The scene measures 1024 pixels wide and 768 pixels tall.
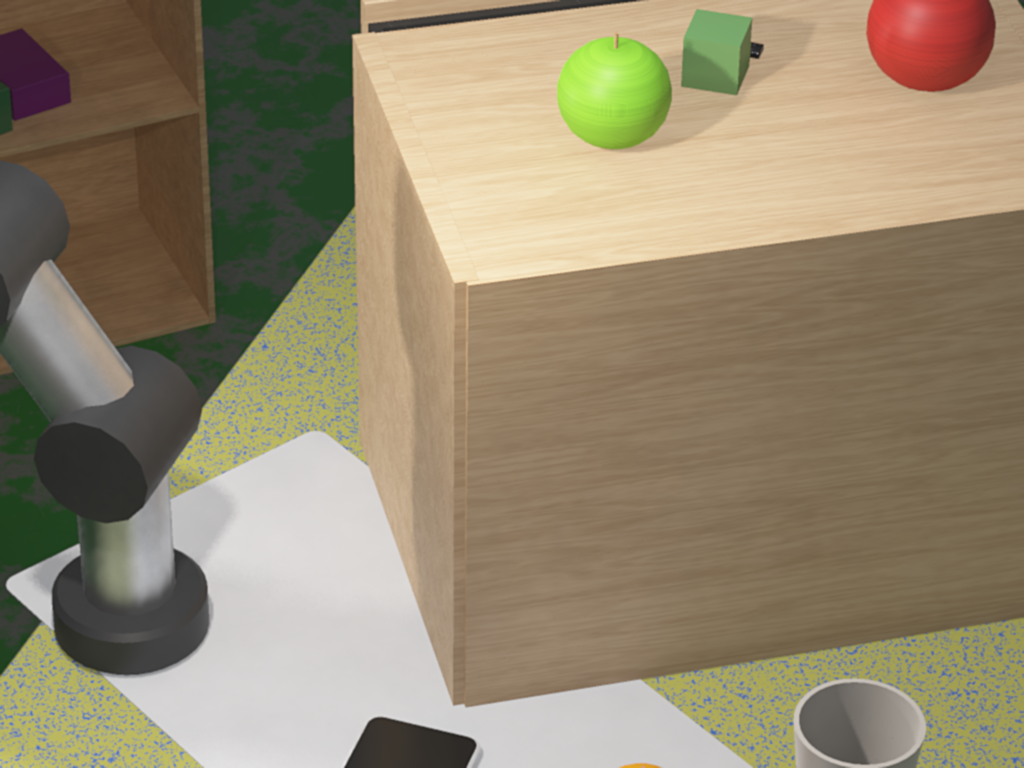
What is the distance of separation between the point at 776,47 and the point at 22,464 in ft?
5.73

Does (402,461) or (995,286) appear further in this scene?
(402,461)

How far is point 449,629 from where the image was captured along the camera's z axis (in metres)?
2.20

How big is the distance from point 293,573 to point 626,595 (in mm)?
248

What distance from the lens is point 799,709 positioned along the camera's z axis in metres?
2.07

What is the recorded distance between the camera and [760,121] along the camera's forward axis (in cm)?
217.2

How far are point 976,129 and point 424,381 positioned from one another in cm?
37.1

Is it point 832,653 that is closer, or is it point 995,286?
point 995,286

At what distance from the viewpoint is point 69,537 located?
3.72 m

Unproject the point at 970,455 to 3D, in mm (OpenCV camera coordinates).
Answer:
(285, 44, 2207)

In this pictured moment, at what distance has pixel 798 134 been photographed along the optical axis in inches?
85.09

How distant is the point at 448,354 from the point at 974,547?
39.4cm

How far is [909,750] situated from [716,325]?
27.4 cm

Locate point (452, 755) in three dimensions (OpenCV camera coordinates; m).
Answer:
(-0.037, 0.228, 2.182)

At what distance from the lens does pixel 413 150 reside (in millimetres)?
2141

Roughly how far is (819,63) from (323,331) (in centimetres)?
48.6

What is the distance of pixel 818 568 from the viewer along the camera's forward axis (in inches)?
87.90

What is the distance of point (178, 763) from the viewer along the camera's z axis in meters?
2.19

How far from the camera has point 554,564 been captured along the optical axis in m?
2.17

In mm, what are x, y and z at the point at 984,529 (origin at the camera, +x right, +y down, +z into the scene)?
(299, 92, 2248)
